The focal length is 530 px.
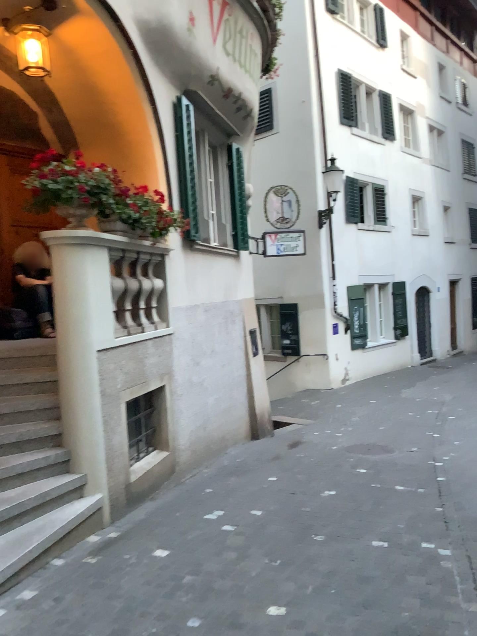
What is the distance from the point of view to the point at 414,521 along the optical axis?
4109 mm

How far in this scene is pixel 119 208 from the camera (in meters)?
4.39

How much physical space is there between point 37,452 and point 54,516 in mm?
528

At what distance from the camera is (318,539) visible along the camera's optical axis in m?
3.76

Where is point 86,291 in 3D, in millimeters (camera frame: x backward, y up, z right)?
(-4031, 155, -1143)

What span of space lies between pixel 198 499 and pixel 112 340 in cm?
160

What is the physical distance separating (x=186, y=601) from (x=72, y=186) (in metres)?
2.86

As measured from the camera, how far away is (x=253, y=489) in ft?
16.2

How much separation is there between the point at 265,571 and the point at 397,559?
0.89m

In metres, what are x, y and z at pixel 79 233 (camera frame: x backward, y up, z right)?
(-4.02, 0.59, -1.20)

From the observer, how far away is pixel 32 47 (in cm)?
413

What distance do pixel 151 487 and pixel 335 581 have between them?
217 cm

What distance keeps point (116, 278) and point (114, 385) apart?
984 millimetres

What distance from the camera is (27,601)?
2.88 meters

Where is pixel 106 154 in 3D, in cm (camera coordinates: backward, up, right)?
(-411, 122, -101)

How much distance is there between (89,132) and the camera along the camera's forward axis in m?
4.14

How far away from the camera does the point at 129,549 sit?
3553 millimetres

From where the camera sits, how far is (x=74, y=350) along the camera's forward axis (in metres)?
4.06
